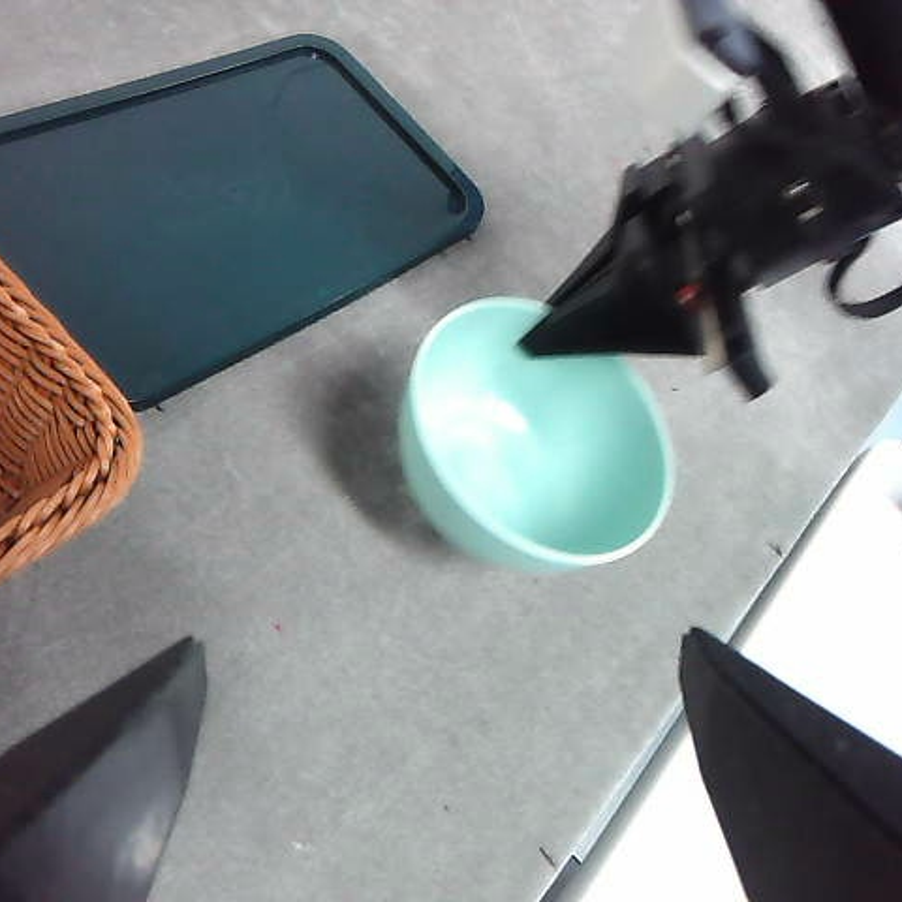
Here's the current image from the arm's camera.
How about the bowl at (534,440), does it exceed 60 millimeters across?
Yes.
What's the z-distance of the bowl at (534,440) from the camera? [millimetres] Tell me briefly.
About 415 millimeters.
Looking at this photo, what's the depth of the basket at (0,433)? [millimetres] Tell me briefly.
322 millimeters.
